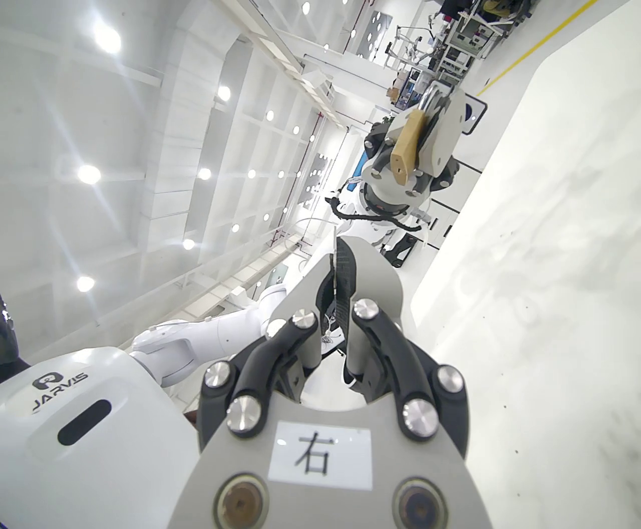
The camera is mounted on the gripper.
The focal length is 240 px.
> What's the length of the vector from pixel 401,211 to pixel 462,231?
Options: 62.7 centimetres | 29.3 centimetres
29.3 centimetres
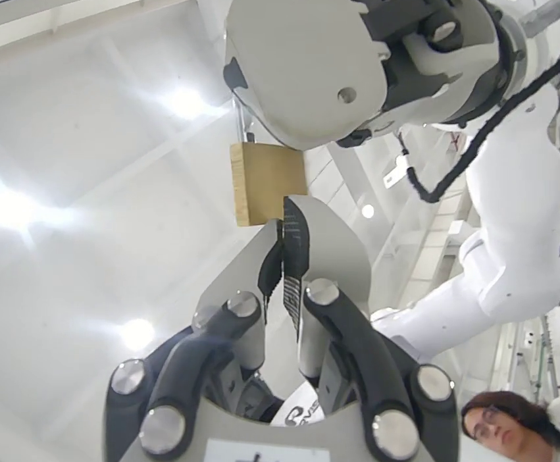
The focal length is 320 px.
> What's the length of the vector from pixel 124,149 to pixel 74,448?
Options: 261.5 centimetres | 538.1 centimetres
261.5 centimetres
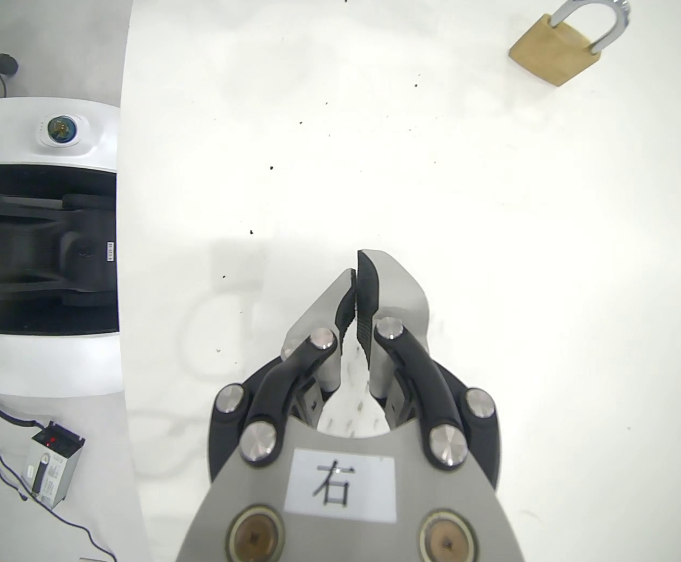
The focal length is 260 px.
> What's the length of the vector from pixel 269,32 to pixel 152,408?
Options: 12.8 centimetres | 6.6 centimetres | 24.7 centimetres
24.7 centimetres
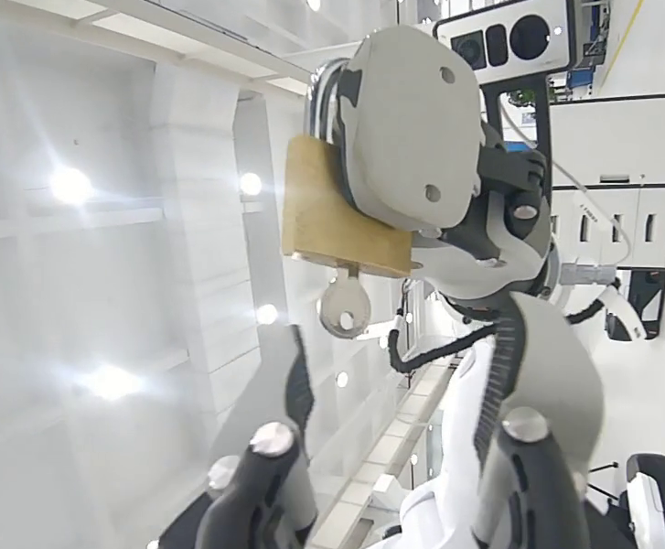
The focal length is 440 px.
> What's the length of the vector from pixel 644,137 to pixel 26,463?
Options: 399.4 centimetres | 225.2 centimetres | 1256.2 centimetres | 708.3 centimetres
399.4 centimetres
